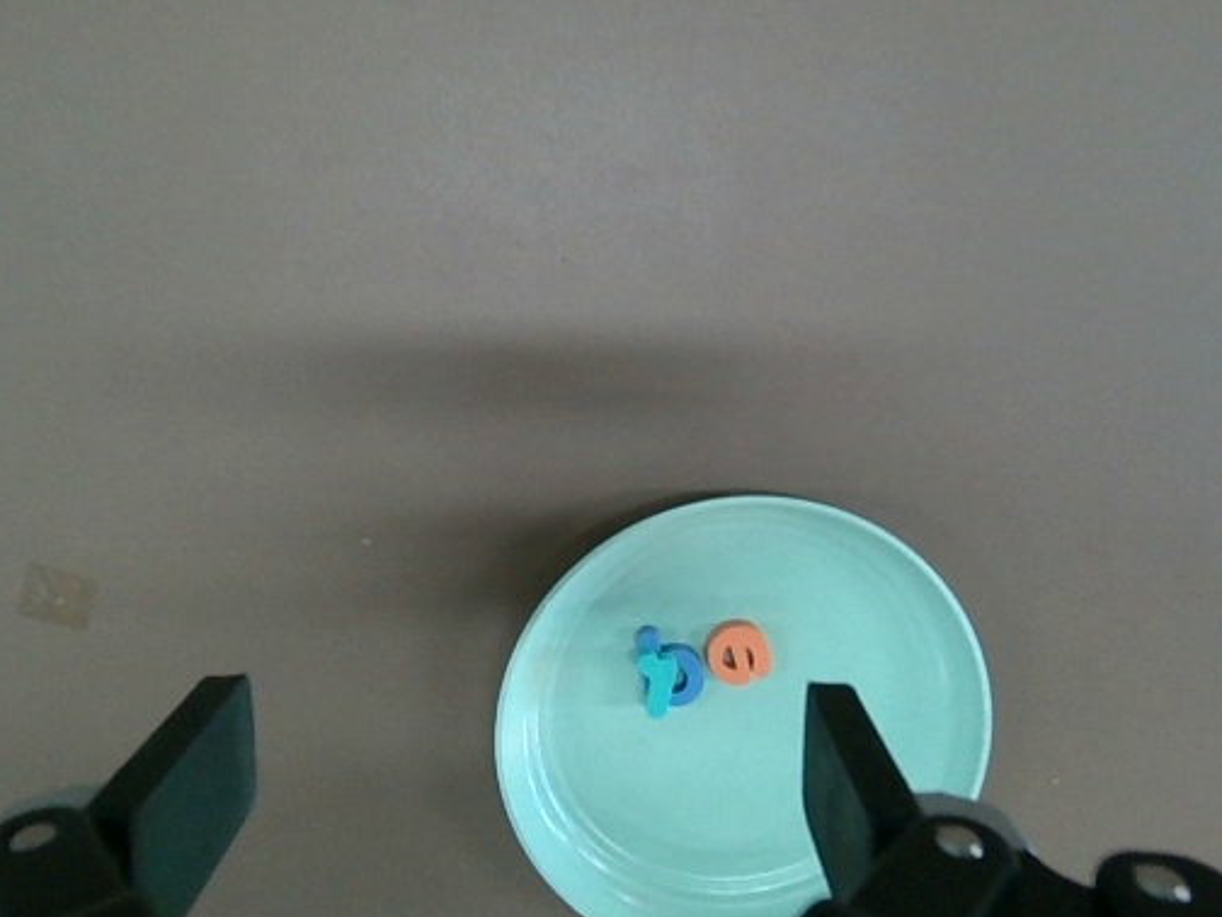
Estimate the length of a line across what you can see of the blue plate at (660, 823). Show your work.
Actual size ≈ 19.7 cm
Edge pixels: (529, 857), (930, 568)
Size in the image = sqrt((930 - 529)^2 + (857 - 568)^2) = 494 px
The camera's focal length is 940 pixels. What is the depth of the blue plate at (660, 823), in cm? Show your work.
Distance from the camera = focal length * actual size / size in the image = 940 * 19.7 / 494 = 37.5 cm
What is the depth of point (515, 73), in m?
0.362
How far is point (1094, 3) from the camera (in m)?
0.364
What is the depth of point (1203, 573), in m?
0.391
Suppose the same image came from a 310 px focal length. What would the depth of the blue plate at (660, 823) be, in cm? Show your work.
Distance from the camera = focal length * actual size / size in the image = 310 * 19.7 / 494 = 12.4 cm
